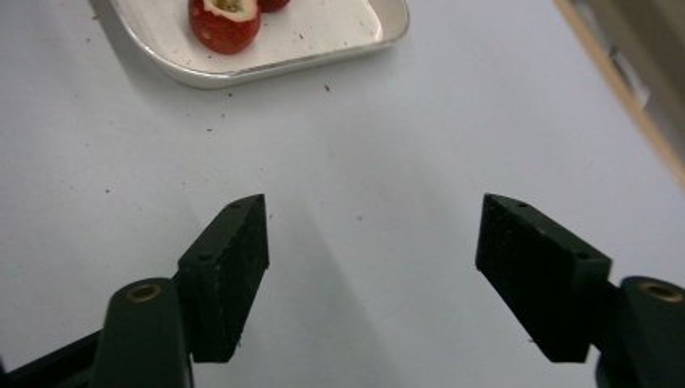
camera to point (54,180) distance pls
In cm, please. approximately 11.9 cm
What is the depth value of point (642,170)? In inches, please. approximately 11.5 in
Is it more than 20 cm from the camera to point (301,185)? no
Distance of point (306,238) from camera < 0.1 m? no
